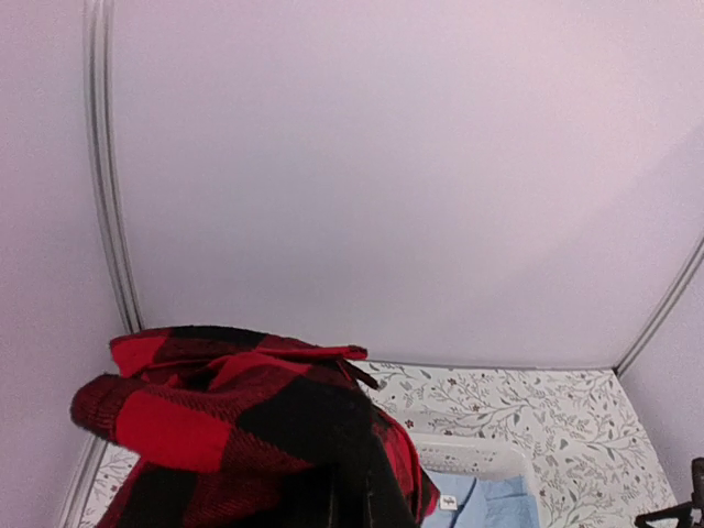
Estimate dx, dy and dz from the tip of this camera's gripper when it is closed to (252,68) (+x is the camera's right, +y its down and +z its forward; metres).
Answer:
(-0.126, -0.300, 0.342)

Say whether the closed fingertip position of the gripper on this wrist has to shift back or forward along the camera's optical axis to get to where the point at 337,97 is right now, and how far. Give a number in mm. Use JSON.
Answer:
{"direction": "forward", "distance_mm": 369}

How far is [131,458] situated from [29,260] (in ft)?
1.08

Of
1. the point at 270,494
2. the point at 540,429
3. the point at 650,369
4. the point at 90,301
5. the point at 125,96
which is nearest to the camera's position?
the point at 270,494

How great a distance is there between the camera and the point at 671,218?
56.4cm

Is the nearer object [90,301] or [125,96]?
[125,96]

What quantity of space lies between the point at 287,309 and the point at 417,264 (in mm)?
244

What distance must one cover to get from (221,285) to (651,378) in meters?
1.03

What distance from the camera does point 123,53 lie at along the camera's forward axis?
1.324 ft

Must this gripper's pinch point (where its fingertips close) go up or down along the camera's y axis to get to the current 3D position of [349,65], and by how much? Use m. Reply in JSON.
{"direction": "up", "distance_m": 0.300}

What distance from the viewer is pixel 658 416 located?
25.39 inches

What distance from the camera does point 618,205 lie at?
1.806ft

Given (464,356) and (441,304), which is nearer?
(441,304)

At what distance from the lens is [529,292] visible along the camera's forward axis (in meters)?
0.66

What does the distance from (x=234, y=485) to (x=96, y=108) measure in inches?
21.82

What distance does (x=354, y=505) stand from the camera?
6.7 cm

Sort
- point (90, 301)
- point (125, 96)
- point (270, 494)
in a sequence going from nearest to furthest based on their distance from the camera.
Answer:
1. point (270, 494)
2. point (125, 96)
3. point (90, 301)

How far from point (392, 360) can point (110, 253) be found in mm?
576

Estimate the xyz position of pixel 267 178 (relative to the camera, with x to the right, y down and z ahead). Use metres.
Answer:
(-0.117, -0.116, 0.526)

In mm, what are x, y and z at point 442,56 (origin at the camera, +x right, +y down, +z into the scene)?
(123, -264, 431)

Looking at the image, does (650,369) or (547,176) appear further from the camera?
(650,369)

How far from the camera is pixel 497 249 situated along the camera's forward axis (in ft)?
1.97

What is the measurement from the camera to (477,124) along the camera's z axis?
0.48 m

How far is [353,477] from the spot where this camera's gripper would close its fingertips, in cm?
2.3

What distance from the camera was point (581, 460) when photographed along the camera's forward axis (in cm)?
56.8

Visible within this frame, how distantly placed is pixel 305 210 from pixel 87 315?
1.305ft

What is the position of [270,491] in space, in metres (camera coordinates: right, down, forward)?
(-0.017, 0.052, 0.071)
